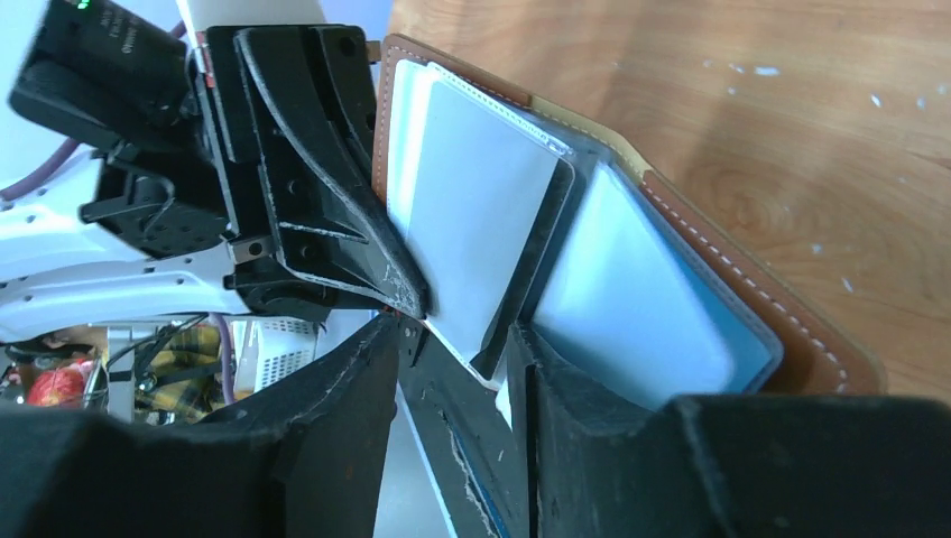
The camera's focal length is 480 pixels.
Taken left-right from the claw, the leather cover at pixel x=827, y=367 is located 7.1 cm to the right.
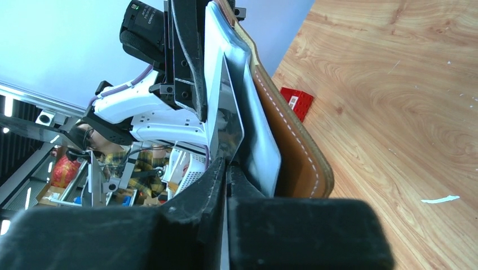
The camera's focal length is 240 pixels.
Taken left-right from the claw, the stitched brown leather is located 3.4 cm to the right.
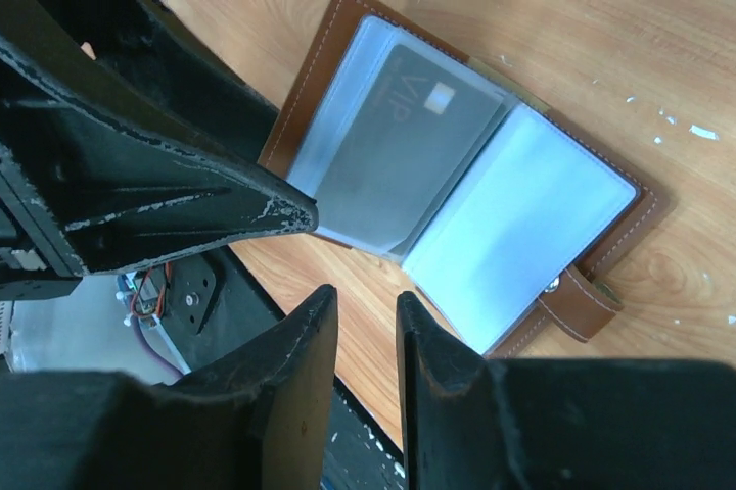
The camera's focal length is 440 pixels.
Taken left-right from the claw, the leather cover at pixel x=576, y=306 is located 8.0 cm to the right.
